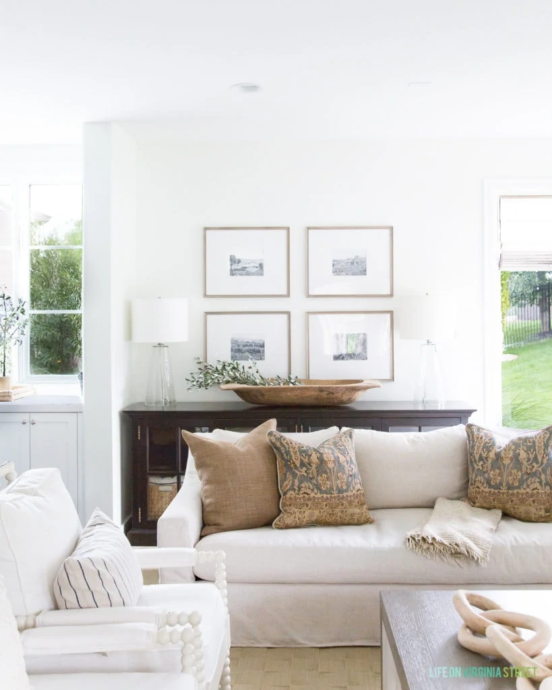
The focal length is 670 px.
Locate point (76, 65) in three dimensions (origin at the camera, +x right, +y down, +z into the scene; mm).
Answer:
(-942, -1322, 3184)

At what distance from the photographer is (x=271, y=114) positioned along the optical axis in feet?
13.0

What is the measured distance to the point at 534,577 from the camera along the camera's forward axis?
8.97ft

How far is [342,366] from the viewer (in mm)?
4590

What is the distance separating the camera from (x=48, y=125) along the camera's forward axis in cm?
417

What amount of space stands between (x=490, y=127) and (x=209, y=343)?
7.52 ft

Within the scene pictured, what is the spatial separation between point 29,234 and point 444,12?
10.5ft

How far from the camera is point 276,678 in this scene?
2.56 meters

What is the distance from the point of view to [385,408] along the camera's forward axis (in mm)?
4133

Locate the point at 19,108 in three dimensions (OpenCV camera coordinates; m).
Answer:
(-1.46, -1.35, 3.84)

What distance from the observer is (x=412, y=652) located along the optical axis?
6.06 feet

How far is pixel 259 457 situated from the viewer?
306cm

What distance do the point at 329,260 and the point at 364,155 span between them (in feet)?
2.47

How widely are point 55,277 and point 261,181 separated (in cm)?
158

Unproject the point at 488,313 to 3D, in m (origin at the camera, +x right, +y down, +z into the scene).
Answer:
(1.44, -0.21, 4.58)

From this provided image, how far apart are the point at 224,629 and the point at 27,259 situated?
10.7 feet

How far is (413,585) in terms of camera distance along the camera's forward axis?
274 cm

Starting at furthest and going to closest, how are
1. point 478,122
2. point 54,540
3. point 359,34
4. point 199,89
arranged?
point 478,122
point 199,89
point 359,34
point 54,540

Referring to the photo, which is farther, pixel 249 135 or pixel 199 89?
pixel 249 135

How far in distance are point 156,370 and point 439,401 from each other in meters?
1.84

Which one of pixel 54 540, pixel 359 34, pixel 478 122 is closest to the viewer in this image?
pixel 54 540

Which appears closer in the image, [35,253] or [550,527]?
[550,527]

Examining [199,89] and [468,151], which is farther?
[468,151]
